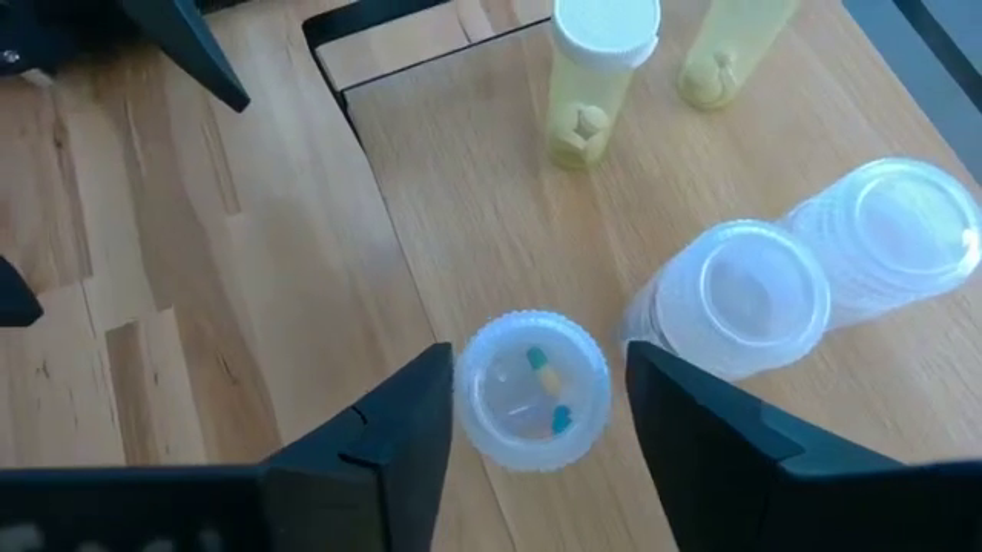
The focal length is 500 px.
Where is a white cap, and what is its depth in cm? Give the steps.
Position in the image: (605, 29)
Edges: (553, 35), (657, 35)
Size in pixels = 657 - 553 = 104 px
True size ≈ 2.6 cm
Distance from the camera = focal length · true size / size in pixels = 500 · 2.6 / 104 = 12.5 cm
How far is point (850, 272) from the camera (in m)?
0.11
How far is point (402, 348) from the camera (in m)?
0.31
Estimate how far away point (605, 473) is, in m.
0.15
